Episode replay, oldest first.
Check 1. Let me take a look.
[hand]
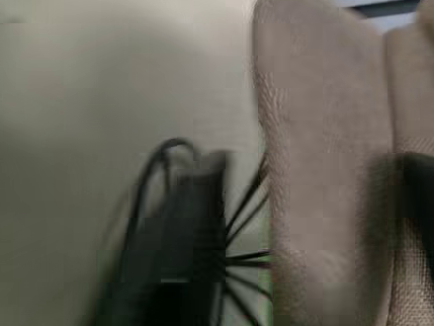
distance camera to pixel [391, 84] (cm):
11.4
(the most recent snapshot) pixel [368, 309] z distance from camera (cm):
8.8
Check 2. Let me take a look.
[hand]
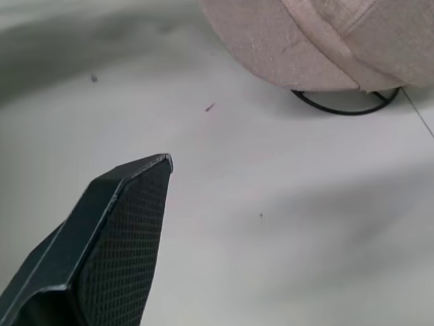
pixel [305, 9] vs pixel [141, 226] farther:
pixel [305, 9]
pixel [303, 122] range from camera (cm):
33.6
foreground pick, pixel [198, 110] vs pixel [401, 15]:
pixel [401, 15]
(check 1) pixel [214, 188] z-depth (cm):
8.1
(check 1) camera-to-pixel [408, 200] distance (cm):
9.5
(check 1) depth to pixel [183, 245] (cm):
6.7
